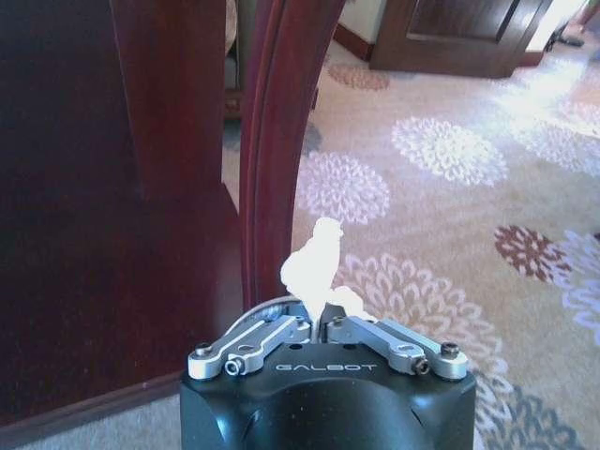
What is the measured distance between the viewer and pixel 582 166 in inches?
55.56

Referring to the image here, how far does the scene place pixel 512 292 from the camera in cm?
87.7

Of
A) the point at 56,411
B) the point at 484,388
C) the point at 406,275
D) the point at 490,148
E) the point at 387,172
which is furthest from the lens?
the point at 490,148

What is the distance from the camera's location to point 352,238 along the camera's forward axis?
0.915 m

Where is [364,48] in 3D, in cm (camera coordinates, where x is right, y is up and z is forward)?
(33.7, 88.9, 181.2)

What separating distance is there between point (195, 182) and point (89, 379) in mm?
449

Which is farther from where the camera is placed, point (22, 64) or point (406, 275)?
point (406, 275)

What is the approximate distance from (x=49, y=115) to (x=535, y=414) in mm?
1018

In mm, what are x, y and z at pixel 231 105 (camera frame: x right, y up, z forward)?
(-193, 361, 1085)

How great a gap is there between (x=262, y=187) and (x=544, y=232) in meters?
0.988

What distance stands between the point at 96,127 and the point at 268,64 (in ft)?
1.568

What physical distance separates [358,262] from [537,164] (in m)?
0.951

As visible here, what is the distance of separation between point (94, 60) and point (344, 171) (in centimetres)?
71.4

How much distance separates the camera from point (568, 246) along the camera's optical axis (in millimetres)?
1039

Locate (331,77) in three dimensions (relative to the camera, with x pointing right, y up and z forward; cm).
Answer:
(15.6, 66.7, 162.6)

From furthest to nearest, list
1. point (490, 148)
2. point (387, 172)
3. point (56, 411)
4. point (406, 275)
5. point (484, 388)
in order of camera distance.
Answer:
point (490, 148)
point (387, 172)
point (406, 275)
point (484, 388)
point (56, 411)

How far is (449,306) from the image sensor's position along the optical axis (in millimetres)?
815

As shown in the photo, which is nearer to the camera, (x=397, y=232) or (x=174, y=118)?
(x=174, y=118)

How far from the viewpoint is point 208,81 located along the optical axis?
69.8 centimetres

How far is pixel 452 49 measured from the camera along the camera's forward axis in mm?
1793

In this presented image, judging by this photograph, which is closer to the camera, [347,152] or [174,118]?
[174,118]

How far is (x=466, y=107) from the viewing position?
5.337 feet

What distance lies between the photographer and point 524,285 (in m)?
0.899
